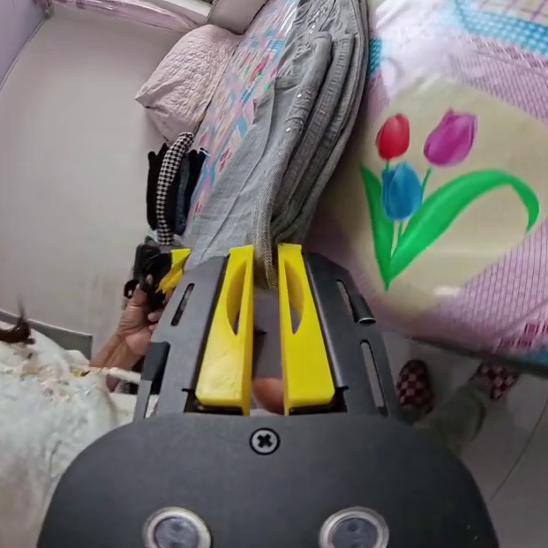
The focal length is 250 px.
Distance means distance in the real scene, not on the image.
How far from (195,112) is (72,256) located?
155.0cm

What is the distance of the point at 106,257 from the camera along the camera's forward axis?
185.8cm

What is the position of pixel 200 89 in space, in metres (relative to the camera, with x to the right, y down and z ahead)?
(-0.498, -1.247, 1.373)

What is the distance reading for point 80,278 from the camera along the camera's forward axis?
1799 millimetres

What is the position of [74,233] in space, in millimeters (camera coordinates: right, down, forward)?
(-1660, -307, 1667)

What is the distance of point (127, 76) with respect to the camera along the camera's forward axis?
1.409 meters

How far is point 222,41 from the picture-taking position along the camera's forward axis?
4.189 feet

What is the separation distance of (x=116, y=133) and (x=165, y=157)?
1.235 meters

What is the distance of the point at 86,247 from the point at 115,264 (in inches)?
11.41

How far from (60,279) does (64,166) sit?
0.963 meters

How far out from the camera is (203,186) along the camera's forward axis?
2.776 feet

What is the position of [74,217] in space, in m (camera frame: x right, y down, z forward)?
(-1.640, -0.434, 1.629)

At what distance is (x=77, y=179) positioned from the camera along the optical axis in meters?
1.539

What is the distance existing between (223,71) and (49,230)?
1.869 meters

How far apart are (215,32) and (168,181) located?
1.370m

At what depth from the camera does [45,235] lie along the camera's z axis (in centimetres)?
153.8

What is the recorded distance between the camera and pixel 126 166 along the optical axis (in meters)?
1.693

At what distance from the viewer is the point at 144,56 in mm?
1387
